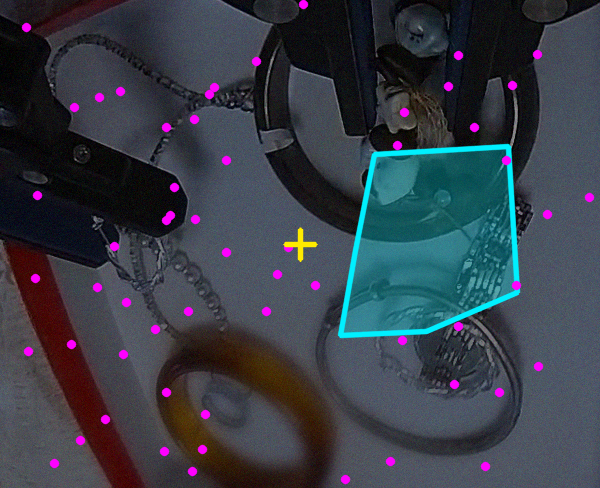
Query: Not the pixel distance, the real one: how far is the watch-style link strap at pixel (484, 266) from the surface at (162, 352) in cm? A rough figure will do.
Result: 14
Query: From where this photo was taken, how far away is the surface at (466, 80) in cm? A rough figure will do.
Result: 9
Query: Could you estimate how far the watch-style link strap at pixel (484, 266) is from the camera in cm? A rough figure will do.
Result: 15
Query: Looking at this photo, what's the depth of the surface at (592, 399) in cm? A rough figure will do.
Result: 15
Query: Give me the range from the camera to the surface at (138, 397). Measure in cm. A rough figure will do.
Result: 25
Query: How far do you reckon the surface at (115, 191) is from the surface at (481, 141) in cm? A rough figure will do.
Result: 10
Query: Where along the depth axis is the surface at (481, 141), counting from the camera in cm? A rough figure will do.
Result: 14
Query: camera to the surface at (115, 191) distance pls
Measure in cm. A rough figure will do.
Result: 15
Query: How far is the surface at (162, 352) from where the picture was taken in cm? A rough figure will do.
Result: 23
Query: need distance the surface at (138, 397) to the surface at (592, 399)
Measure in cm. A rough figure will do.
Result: 19
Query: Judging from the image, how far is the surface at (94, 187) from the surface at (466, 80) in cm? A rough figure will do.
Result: 10
